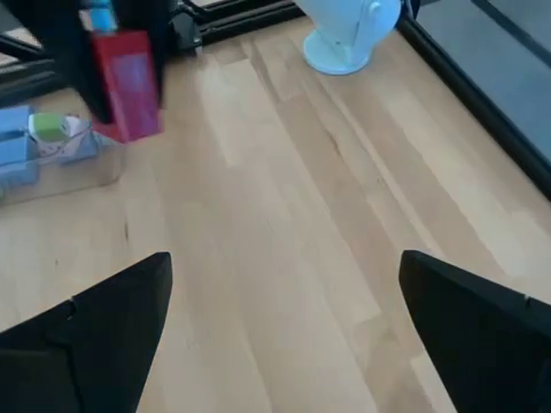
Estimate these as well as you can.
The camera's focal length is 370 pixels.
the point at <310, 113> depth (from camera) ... 527 mm
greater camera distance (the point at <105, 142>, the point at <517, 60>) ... The point at <517, 60>
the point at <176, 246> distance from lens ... 436 mm
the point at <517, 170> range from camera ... 471 mm
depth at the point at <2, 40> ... 488 mm
